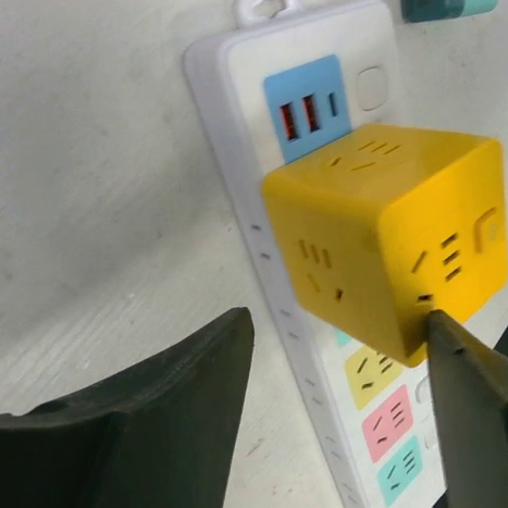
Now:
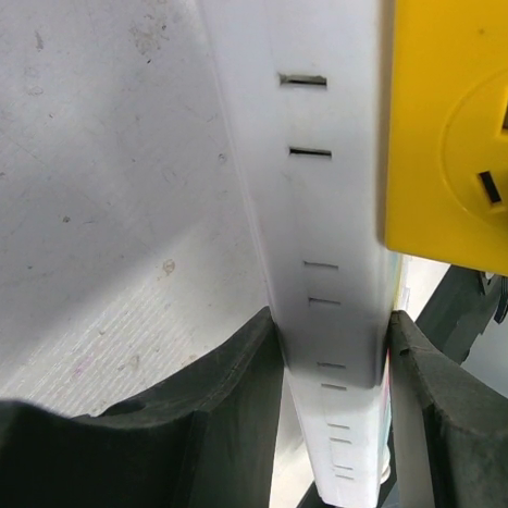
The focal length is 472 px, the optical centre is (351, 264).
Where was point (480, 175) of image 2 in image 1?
moved
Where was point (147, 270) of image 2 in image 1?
hidden
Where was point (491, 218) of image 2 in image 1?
moved
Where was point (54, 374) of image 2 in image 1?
hidden
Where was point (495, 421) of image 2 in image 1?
on the gripper
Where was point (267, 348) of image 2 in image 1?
on the gripper
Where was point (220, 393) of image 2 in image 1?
on the gripper
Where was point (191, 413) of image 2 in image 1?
on the gripper
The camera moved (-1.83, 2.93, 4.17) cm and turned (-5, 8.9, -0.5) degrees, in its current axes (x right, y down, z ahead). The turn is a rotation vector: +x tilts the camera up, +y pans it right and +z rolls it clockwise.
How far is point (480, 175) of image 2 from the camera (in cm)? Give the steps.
In image 1: it moved, so can't triangulate
Depth ~ 7.2 cm
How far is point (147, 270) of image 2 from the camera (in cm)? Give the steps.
In image 1: hidden, so can't triangulate
Depth ~ 16.2 cm
